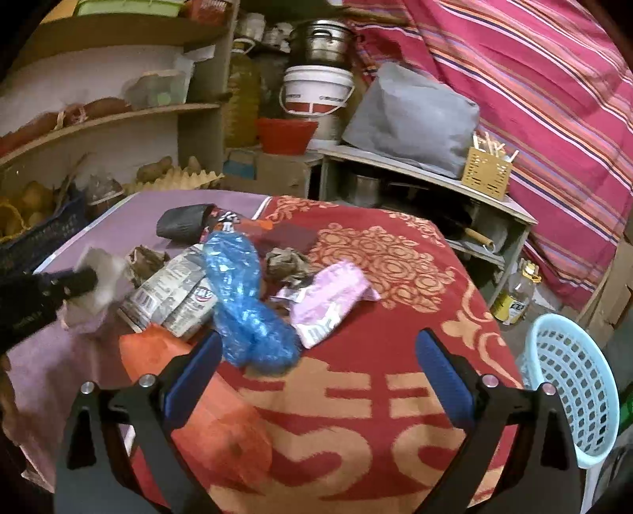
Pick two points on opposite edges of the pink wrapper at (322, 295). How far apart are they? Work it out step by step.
Real span: about 4.4 cm
Endpoints: (312, 281), (341, 321)
Apparent span = sqrt((341 - 312)^2 + (321 - 281)^2) = 49 px
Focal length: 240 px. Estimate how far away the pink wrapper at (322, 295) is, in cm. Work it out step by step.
Distance = focal length * real span / apparent span = 240 * 4.4 / 49 = 21.6 cm
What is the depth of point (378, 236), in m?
0.396
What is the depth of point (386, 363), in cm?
19.3
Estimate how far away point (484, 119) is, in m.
0.727
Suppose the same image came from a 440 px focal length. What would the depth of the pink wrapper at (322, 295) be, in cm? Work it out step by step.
Distance = focal length * real span / apparent span = 440 * 4.4 / 49 = 39.5 cm
